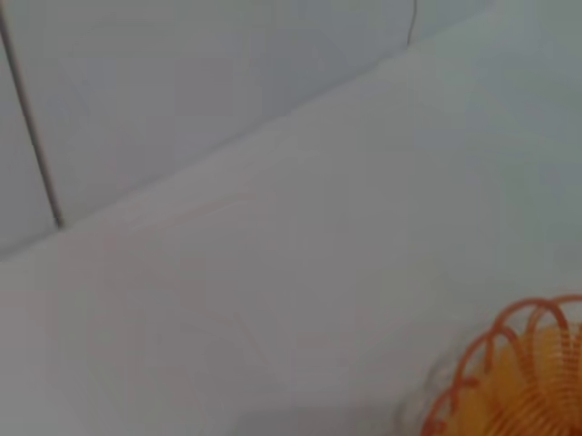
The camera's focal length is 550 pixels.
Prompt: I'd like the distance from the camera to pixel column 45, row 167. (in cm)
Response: Depth: 32.2 centimetres.

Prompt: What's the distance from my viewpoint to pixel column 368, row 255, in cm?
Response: I'd estimate 35.0 centimetres.

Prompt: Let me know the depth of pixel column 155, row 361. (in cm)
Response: It's 28.8 centimetres away.

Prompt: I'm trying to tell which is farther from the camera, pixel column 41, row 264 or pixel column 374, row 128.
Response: It would be pixel column 374, row 128.

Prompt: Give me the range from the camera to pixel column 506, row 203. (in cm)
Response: Depth: 39.3 centimetres.

